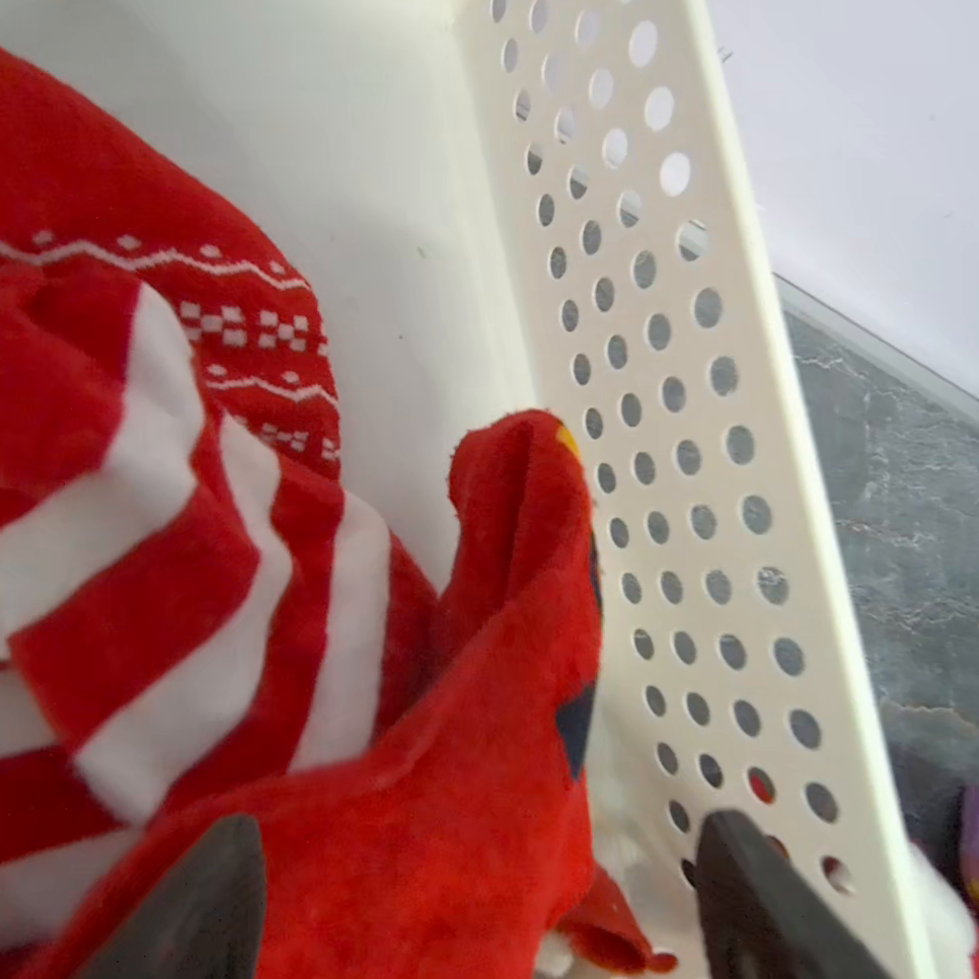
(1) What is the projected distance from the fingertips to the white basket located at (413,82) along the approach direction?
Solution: ~169 mm
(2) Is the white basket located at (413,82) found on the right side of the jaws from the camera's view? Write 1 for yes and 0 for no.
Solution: 0
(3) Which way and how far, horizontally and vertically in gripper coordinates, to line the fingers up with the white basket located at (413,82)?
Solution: left by 16 mm, up by 92 mm
